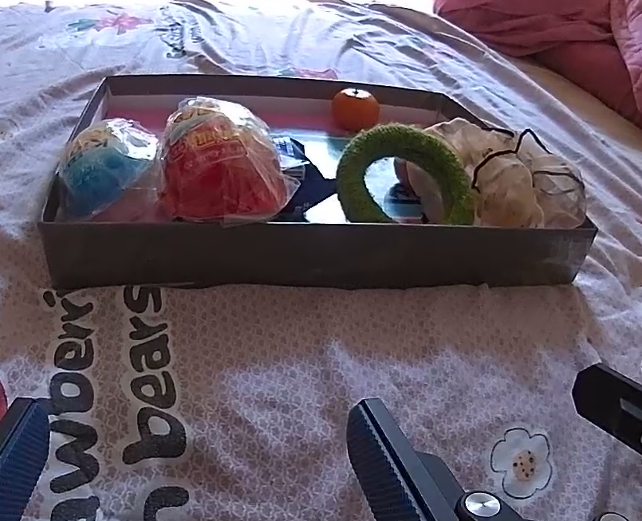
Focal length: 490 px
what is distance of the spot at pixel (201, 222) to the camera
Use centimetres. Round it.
20 centimetres
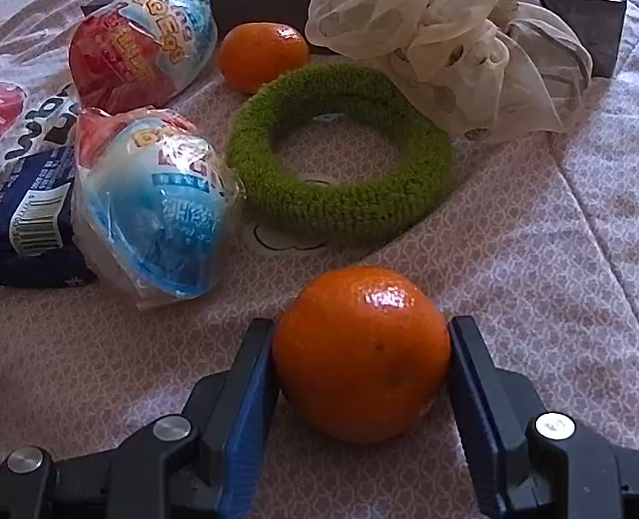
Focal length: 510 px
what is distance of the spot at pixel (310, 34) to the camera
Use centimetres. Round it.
16 centimetres
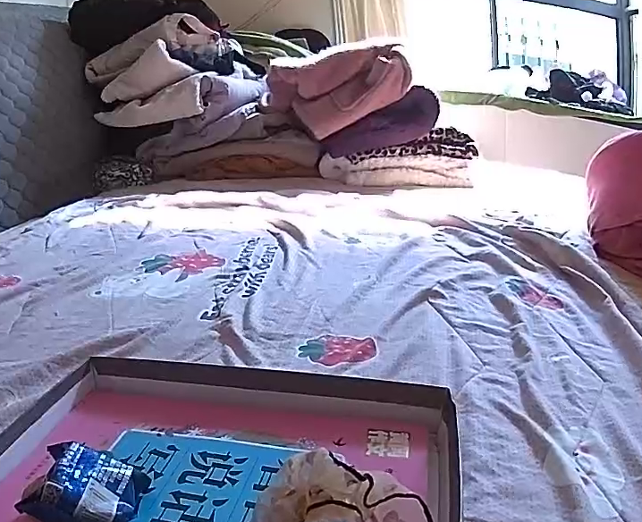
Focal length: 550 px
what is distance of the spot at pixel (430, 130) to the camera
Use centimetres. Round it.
129 centimetres
